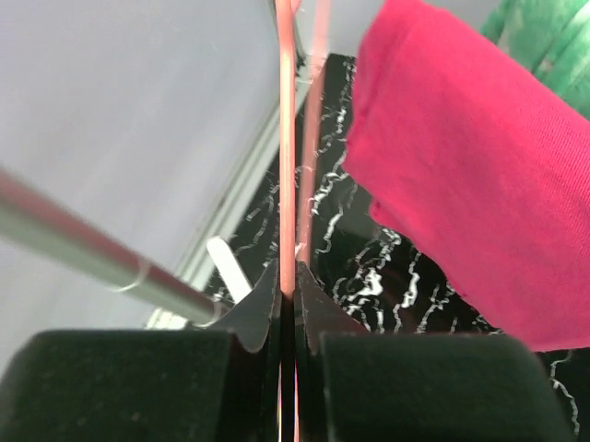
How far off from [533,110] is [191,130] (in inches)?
18.13

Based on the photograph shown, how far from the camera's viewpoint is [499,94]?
204mm

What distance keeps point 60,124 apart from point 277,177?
331 mm

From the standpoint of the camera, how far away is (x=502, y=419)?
3.0cm

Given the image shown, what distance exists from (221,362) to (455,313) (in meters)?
0.509

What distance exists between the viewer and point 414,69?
242 millimetres

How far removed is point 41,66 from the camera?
0.332 meters

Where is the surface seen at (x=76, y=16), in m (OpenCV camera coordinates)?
(-0.213, -0.202, 0.345)

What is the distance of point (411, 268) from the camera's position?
515mm

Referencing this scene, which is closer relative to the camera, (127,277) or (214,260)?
(127,277)

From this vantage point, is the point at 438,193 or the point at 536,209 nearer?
the point at 536,209

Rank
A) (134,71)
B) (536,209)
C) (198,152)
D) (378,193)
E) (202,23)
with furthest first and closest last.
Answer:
1. (198,152)
2. (202,23)
3. (134,71)
4. (378,193)
5. (536,209)

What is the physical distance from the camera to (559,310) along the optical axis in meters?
0.231

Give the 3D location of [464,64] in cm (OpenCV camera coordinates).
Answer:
(10.1, -9.6, 21.4)

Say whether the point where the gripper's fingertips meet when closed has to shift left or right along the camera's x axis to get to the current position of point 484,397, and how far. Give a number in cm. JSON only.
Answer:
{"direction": "right", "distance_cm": 1.8}

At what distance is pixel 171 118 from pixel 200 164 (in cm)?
10.3

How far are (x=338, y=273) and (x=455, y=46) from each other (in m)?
0.365

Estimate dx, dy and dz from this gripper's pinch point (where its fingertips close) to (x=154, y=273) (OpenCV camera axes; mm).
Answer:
(-73, 7, 39)

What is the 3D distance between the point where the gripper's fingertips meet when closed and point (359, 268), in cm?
39.4

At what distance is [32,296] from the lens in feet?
1.306

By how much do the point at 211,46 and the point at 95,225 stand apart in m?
0.302

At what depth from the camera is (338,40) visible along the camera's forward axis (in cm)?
68.0

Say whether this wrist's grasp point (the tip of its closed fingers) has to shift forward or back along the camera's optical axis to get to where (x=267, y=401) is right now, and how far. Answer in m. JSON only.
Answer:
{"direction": "back", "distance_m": 0.091}

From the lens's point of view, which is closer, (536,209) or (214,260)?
(536,209)

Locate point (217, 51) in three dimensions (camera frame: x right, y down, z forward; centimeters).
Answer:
(-11.9, -26.1, 53.8)

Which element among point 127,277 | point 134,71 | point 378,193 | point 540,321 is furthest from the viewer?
point 134,71

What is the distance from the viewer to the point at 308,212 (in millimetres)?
582
